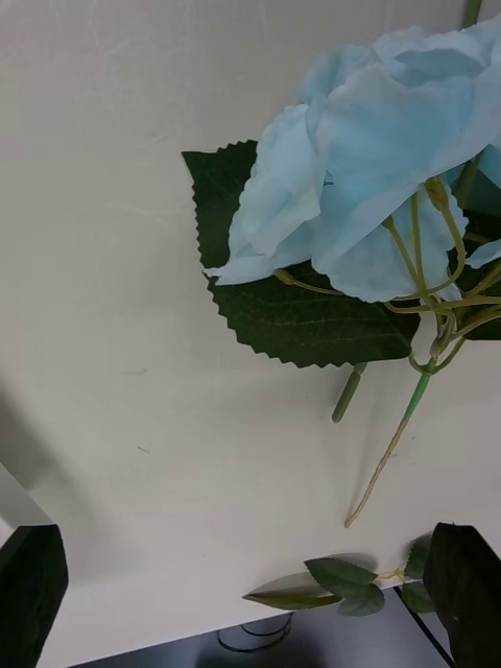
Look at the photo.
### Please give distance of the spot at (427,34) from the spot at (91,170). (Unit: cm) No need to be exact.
About 13 centimeters.

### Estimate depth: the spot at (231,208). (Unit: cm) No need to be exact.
About 17 centimeters.

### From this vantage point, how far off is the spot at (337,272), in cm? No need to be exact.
About 12 centimeters.

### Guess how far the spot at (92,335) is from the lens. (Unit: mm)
About 198 millimeters.

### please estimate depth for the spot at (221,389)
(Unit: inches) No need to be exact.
About 9 inches.

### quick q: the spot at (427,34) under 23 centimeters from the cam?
Yes.

